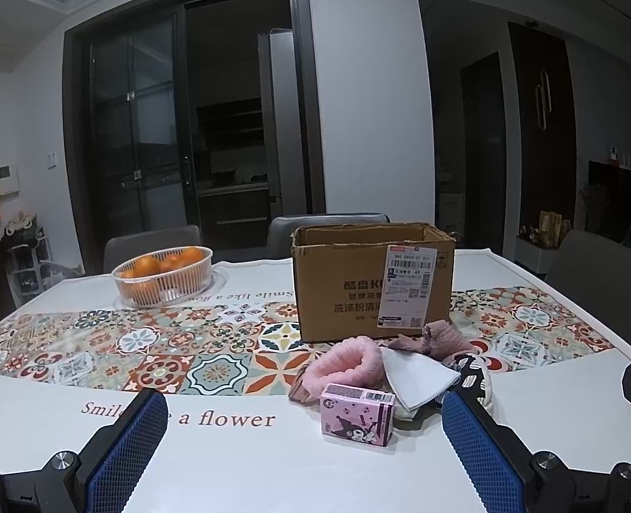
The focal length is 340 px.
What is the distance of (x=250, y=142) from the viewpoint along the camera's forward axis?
11.941ft

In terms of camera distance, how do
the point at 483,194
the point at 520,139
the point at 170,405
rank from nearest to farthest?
1. the point at 170,405
2. the point at 520,139
3. the point at 483,194

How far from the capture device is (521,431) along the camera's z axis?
0.889 ft

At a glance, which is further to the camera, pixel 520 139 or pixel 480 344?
pixel 520 139

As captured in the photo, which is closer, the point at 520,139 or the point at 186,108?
the point at 186,108

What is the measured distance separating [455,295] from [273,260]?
1.639 feet

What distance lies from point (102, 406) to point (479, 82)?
3.74 metres

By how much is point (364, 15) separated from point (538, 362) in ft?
5.69

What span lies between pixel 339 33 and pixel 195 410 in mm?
1737

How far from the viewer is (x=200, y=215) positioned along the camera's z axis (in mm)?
1817

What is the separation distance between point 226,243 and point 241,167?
910 mm

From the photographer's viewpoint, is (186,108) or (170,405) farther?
(186,108)

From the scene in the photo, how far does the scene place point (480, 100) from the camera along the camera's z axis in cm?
286.3

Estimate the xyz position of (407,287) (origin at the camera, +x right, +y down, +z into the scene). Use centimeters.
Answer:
(13.0, 4.2, 45.9)

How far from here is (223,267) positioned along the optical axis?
35.40 inches

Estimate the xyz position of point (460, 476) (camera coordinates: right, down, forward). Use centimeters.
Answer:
(13.6, 19.6, 23.6)

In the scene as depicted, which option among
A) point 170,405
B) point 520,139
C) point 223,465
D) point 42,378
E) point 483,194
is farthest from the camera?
point 483,194

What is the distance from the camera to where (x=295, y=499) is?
0.759 ft

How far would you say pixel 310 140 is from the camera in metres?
1.61

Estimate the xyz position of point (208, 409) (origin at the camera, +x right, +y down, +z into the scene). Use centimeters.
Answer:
(-12.7, 17.8, 35.0)

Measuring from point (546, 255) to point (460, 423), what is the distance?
2610 mm

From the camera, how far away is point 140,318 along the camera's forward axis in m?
0.60

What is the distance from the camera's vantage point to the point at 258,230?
141.34 inches
